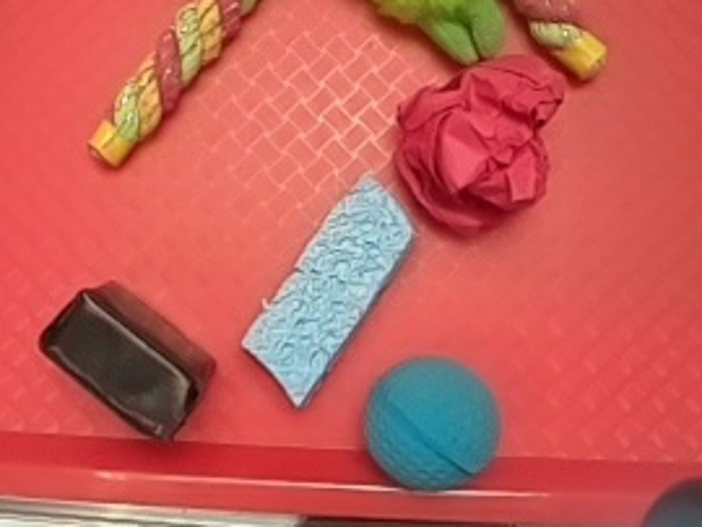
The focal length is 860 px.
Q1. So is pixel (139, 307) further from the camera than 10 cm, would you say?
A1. yep

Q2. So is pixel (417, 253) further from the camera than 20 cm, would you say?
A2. yep

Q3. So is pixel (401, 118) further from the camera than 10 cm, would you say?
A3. yep

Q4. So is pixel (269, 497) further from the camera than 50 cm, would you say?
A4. nope

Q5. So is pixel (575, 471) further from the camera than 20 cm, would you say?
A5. yep

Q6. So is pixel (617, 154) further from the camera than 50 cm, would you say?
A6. nope

